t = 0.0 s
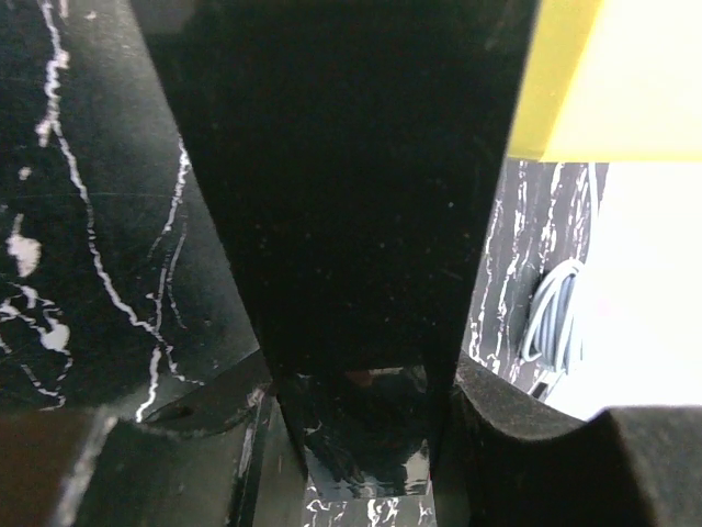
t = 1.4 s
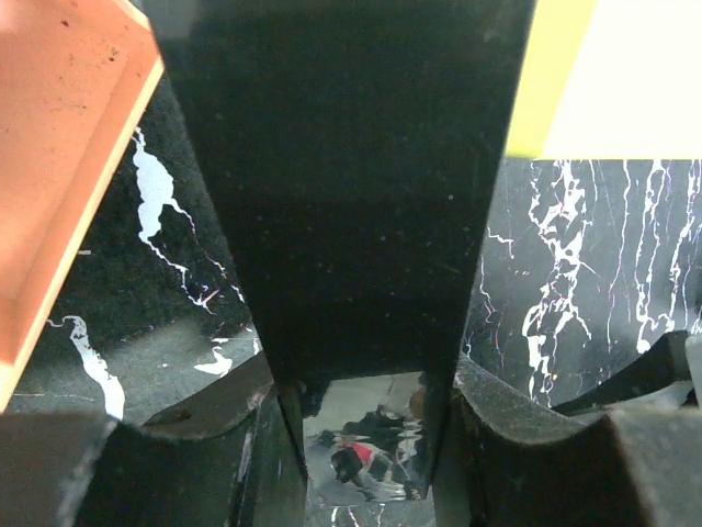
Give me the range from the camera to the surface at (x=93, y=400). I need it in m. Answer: 0.164 m
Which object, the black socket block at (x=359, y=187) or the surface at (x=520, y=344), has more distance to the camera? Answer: The surface at (x=520, y=344)
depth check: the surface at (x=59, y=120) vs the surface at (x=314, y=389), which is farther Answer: The surface at (x=59, y=120)
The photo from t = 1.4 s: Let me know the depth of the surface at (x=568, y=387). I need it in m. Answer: 0.346 m
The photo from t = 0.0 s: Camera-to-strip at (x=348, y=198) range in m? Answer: 0.050 m
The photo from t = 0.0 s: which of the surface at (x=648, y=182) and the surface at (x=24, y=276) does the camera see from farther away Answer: The surface at (x=648, y=182)
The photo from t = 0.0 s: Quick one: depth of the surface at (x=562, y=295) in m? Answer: 0.451 m
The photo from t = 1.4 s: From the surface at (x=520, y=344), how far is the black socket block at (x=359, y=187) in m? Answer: 0.274 m
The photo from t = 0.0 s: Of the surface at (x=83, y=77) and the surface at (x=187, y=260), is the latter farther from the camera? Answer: Yep
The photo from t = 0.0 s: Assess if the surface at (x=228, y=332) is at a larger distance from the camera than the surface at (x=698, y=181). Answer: Nope
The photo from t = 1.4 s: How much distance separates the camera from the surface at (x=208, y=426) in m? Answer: 0.067 m
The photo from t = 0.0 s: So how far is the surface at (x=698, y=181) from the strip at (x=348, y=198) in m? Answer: 0.719 m
